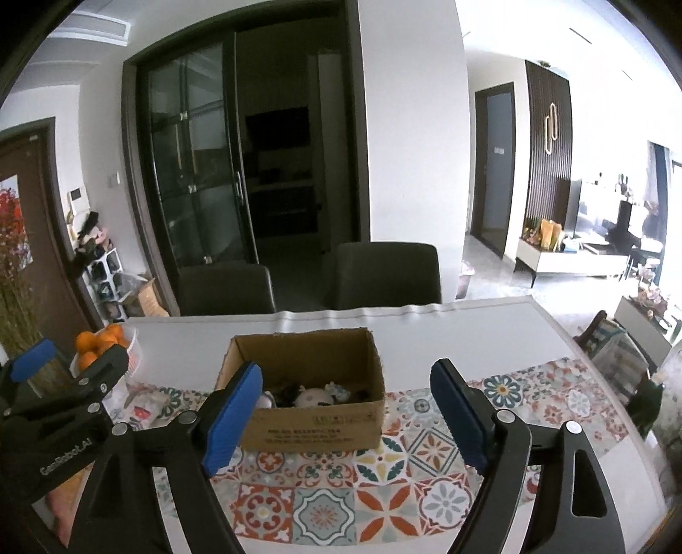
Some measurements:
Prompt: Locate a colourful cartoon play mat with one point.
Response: I can't spot any colourful cartoon play mat.

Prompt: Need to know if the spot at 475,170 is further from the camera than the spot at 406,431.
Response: Yep

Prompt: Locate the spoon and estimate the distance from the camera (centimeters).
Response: I can't spot any spoon.

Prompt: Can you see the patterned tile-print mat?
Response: Yep

